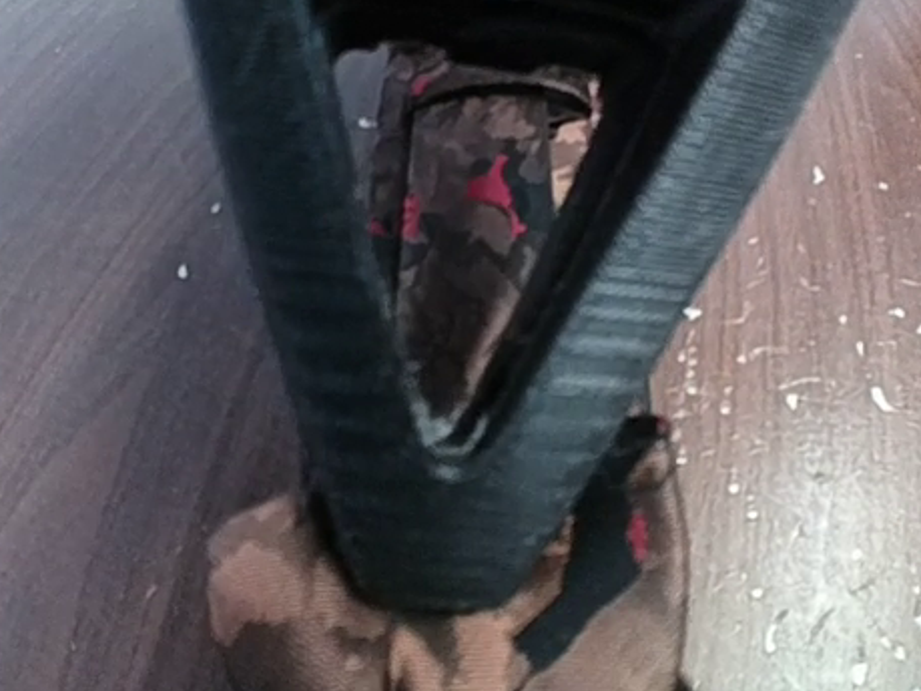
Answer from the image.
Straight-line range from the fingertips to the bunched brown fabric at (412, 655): 40 millimetres.
